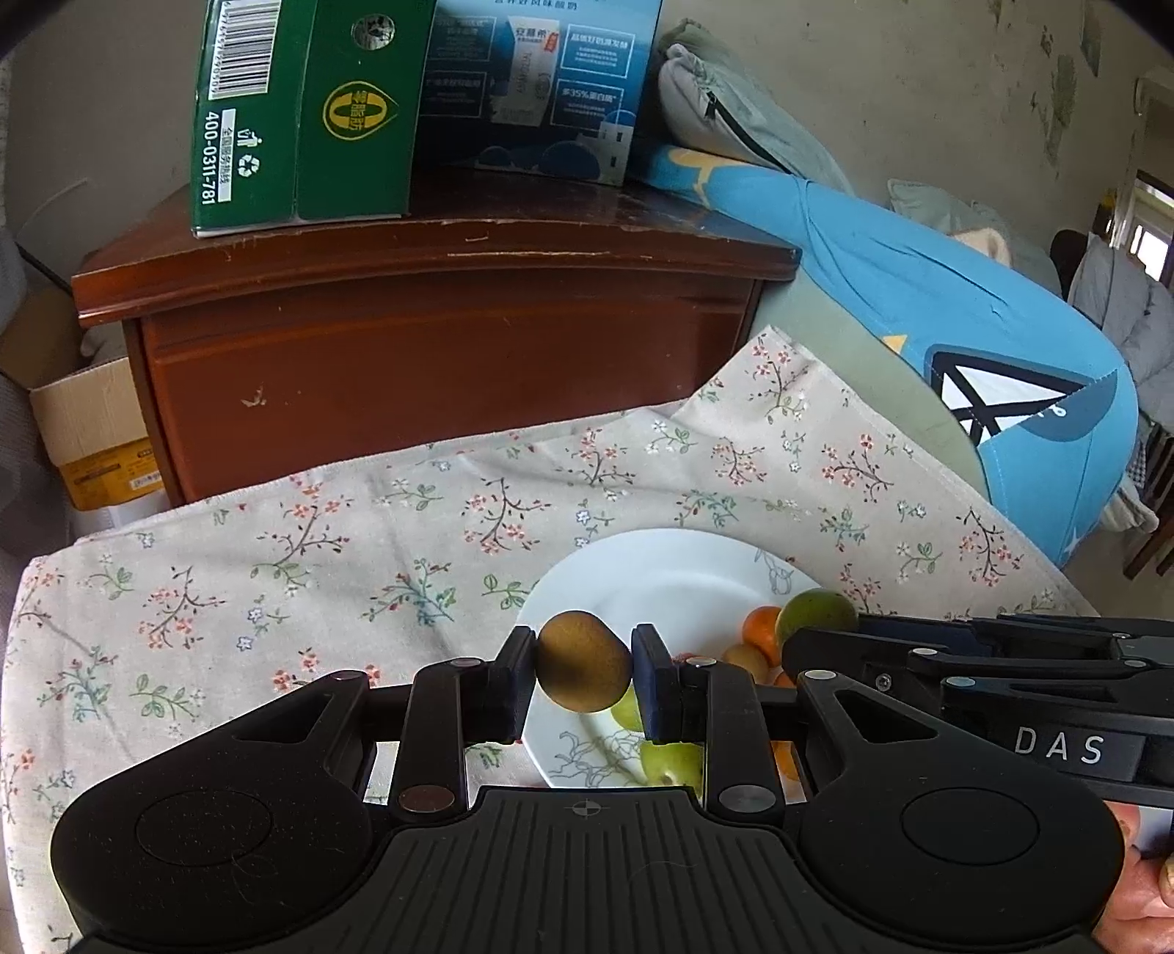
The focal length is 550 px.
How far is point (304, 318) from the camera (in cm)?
25.8
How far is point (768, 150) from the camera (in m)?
0.41
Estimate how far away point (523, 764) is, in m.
0.22
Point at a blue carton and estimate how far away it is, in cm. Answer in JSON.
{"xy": [536, 82], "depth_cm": 40.7}
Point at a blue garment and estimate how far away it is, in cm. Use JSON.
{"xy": [954, 317], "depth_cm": 29.4}
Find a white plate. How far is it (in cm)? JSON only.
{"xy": [660, 564], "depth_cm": 32.2}
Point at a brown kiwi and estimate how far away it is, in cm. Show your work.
Pixel: (582, 661)
Edges: (583, 611), (583, 713)
Size in pixels = 713 − 611 = 102 px
Actual size ≈ 2.9 cm
Distance from the camera = focal length × actual size ÷ size in pixels = 550 × 2.9 ÷ 102 = 15.6 cm
